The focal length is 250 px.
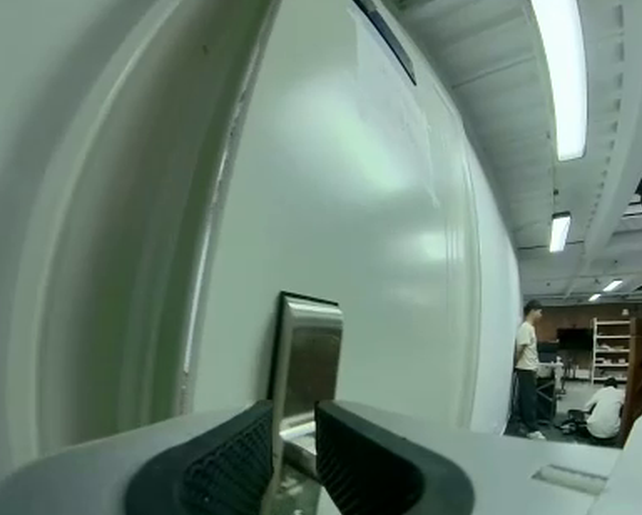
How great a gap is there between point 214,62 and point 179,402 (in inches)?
11.65

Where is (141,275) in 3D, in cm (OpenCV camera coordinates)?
(-12.3, 1.0, 14.7)

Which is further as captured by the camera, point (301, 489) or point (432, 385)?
point (432, 385)

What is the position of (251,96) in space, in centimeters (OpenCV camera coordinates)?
(-5.0, -12.5, 17.3)

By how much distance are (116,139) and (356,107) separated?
0.272 metres

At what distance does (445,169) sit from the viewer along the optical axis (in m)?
0.682

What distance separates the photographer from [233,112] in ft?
0.539

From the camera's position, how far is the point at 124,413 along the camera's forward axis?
12.0 cm

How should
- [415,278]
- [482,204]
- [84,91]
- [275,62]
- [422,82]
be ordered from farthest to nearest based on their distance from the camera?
1. [482,204]
2. [422,82]
3. [415,278]
4. [275,62]
5. [84,91]

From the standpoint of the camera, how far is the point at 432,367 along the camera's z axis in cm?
44.1

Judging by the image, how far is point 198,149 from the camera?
0.549ft

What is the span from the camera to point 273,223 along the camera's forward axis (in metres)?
0.178

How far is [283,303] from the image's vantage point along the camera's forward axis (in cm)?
17.3

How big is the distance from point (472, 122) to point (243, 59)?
1.968m

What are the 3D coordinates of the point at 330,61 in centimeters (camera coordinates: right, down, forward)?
(1.7, -24.1, 27.1)

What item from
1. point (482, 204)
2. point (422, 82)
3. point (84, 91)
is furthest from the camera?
point (482, 204)

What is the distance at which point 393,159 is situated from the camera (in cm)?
37.2

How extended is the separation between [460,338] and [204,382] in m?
0.728

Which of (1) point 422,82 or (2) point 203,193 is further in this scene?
(1) point 422,82

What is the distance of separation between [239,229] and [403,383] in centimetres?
31.9

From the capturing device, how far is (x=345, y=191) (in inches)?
10.05

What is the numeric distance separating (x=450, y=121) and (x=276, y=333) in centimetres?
116.3
